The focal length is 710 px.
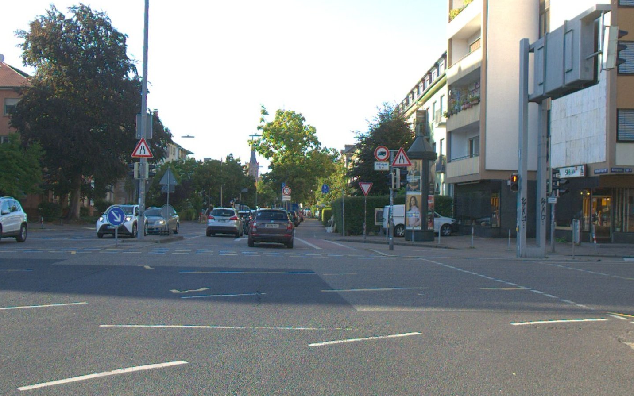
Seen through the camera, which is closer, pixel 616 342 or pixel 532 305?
pixel 616 342

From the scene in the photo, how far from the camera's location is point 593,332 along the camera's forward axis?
847 cm

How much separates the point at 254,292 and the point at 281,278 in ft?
8.41

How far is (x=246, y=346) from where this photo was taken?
709cm

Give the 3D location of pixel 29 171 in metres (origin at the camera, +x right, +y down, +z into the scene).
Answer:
(-20.93, -1.85, 51.44)

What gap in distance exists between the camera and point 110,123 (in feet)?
189

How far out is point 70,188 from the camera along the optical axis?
60.3m

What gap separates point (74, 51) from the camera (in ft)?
191

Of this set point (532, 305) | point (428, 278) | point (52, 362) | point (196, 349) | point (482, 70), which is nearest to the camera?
point (52, 362)

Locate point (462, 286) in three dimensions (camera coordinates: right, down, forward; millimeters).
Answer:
(2656, 1532, 13112)

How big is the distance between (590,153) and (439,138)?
19.5m

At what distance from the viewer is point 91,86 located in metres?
57.1

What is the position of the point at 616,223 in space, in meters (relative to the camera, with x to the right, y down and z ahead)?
(14.08, 1.13, 34.02)

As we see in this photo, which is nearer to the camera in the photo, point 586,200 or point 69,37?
point 586,200

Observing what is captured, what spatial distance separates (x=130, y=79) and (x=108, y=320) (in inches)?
2194

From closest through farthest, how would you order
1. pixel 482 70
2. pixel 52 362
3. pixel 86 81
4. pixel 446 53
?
pixel 52 362, pixel 482 70, pixel 446 53, pixel 86 81

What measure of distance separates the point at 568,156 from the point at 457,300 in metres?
26.5

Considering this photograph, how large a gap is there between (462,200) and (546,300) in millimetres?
35212

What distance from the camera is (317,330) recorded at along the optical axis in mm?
8234

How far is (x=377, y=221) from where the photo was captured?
146ft

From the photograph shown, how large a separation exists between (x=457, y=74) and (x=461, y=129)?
11.5 feet

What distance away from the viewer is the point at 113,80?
189 feet

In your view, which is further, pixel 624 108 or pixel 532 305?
pixel 624 108
